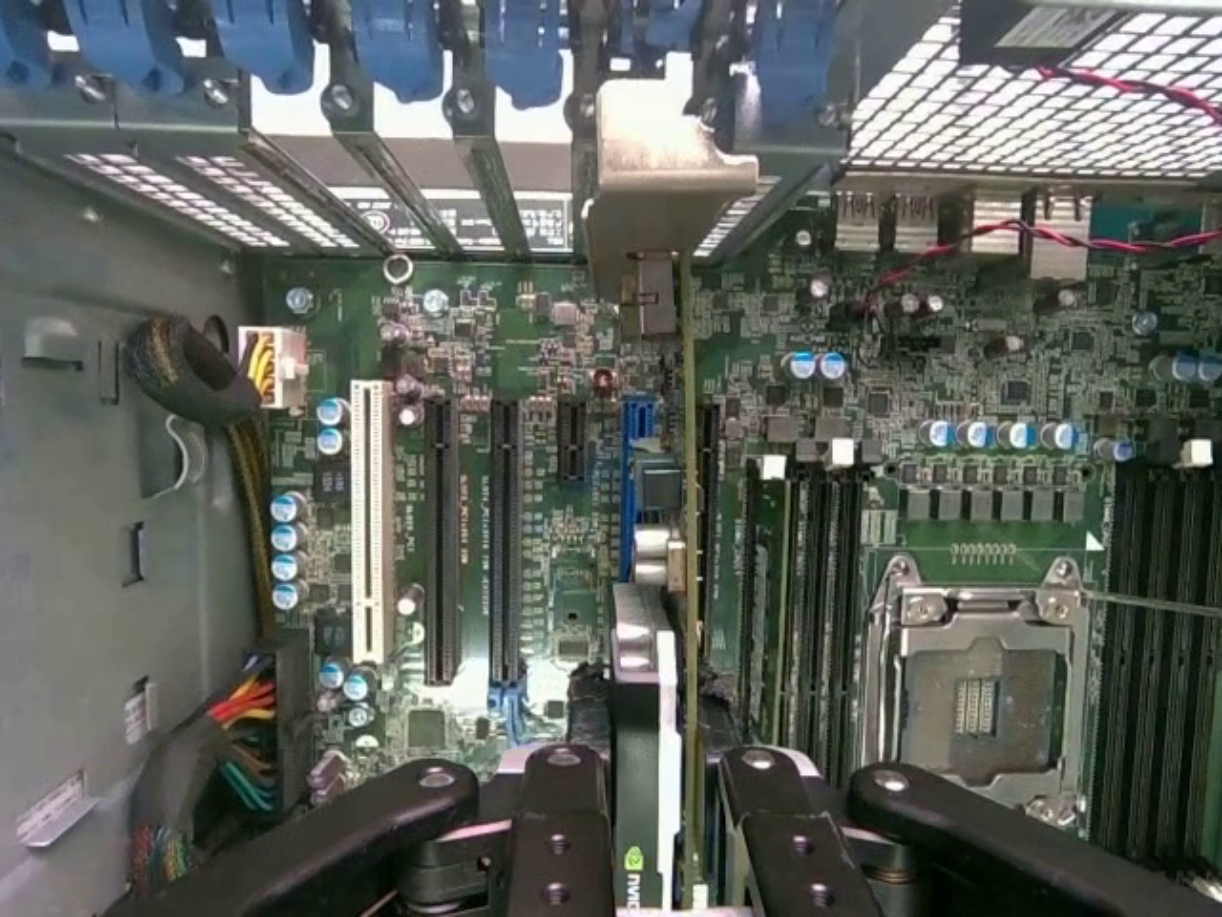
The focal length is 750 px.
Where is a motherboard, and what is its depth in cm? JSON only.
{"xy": [909, 457], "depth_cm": 24.3}
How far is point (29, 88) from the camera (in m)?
0.12
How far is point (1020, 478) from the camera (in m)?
0.24
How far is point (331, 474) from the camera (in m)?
0.23
